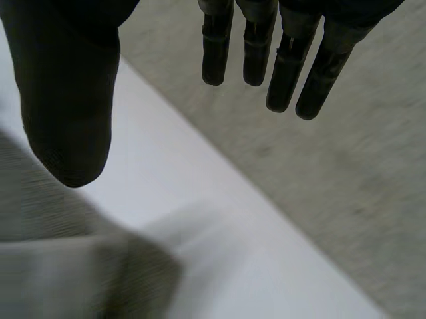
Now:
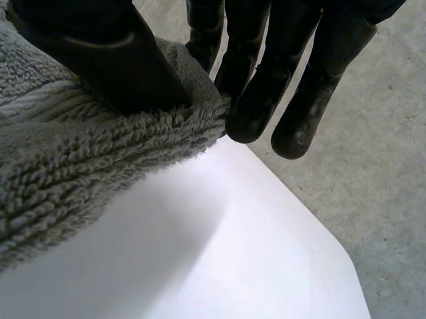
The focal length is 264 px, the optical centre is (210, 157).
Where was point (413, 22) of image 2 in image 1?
out of view
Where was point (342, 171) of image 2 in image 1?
[408, 261]
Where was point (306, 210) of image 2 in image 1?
[368, 302]
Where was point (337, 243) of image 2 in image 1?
out of view
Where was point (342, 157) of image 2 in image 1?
[406, 244]
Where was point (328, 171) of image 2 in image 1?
[390, 259]
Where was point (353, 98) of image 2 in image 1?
[410, 182]
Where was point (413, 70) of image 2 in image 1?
out of view
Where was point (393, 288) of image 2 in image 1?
out of view
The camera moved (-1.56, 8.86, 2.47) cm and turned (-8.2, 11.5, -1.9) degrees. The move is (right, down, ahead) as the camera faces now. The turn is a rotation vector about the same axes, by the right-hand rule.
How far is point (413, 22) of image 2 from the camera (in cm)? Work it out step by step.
Same point in image 1: out of view, so can't triangulate
Depth by eye: about 40.9 cm
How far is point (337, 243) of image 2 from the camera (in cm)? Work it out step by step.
Same point in image 1: out of view, so can't triangulate
Depth by eye: about 49.9 cm
